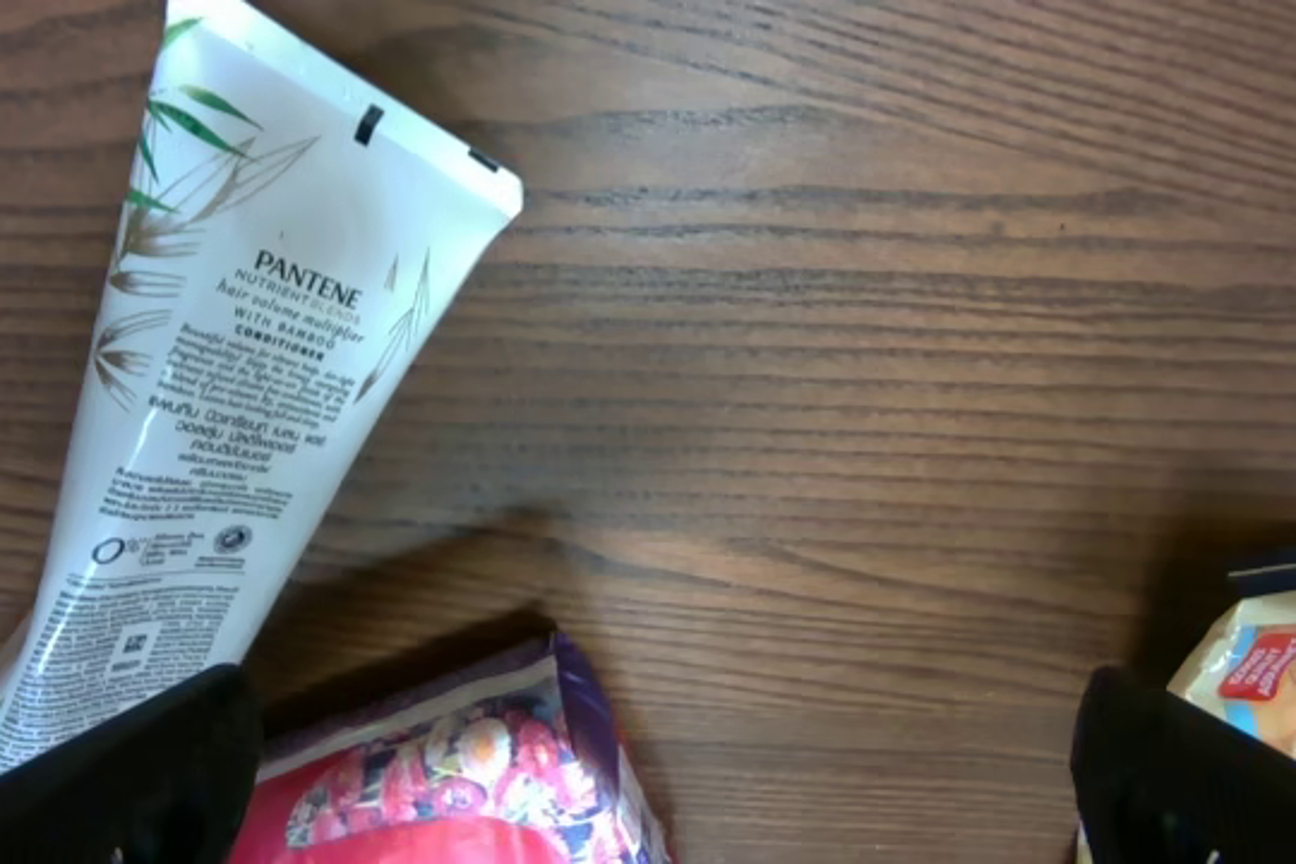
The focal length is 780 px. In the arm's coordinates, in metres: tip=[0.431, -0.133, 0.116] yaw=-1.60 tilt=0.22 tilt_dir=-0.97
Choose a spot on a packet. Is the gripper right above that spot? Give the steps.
Packet: at (474, 771)
Where the gripper would land: (567, 416)
Offset right in the picture ~ -0.027 m
Offset up in the picture ~ -0.070 m
Picture right, in the arm's axes = (cos(yaw), sin(yaw)) = (cos(-1.60), sin(-1.60)) = (-0.029, -1.000)
Picture up, in the arm's axes = (-sin(yaw), cos(yaw)) = (1.000, -0.029)
Move = offset right * picture right + offset up * picture up = -0.027 * (-0.029, -1.000) + (-0.070) * (1.000, -0.029) = (-0.069, 0.029) m
Goal = tip + move = (0.431, -0.133) + (-0.069, 0.029) = (0.362, -0.104) m
Distance to move = sqrt((-0.069)**2 + 0.029**2) = 0.075 m
Lined up (within 0.02 m)? 0.075 >= 0.02, so no
